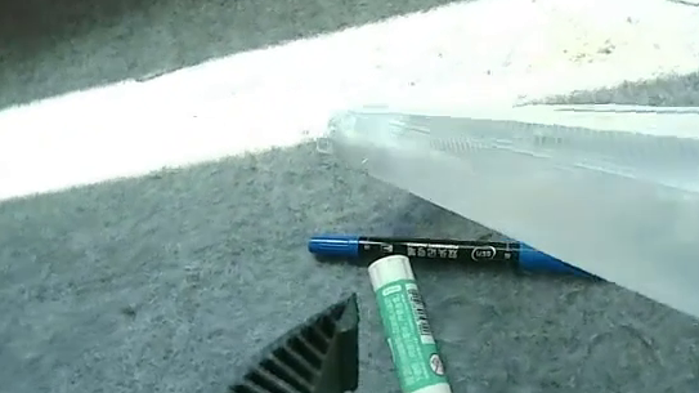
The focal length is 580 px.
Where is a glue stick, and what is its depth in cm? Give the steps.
Pixel: (419, 365)
Edges: (393, 357), (435, 344)
Size in the image = √((435 - 393)² + (357 - 344)²) = 44 px
Real size ≈ 1.9 cm
Depth = focal length · real size / size in the image = 580 · 1.9 / 44 = 25.0 cm
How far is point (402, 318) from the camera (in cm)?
26.2
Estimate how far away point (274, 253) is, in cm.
29.0
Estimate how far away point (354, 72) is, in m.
0.332
